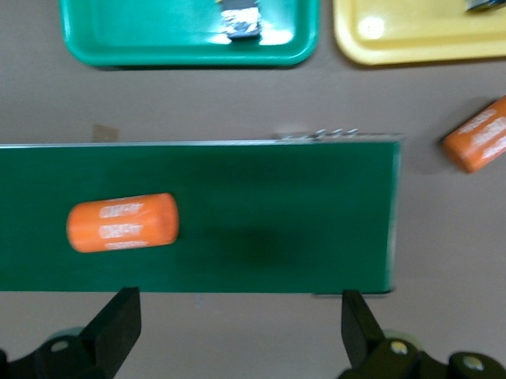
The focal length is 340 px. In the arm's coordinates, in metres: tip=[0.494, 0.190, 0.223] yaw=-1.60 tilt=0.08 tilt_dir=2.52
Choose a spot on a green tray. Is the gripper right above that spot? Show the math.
Green tray: pixel (149, 11)
Where the gripper would land: (260, 206)
Gap right in the picture: about -0.115 m
Gap up in the picture: about 0.192 m
Picture right, in the arm's axes = (cos(yaw), sin(yaw)) = (cos(-1.60), sin(-1.60)) = (-0.029, -1.000)
Picture up, in the arm's axes = (-sin(yaw), cos(yaw)) = (1.000, -0.029)
Move = gap right * picture right + gap up * picture up = -0.115 * (-0.029, -1.000) + 0.192 * (1.000, -0.029) = (0.195, 0.109) m
Target = tip + move = (0.494, 0.190) + (0.195, 0.109) = (0.689, 0.299) m
Distance to move = sqrt(0.195^2 + 0.109^2) = 0.223 m
Lined up (within 0.02 m)? 0.223 >= 0.02, so no
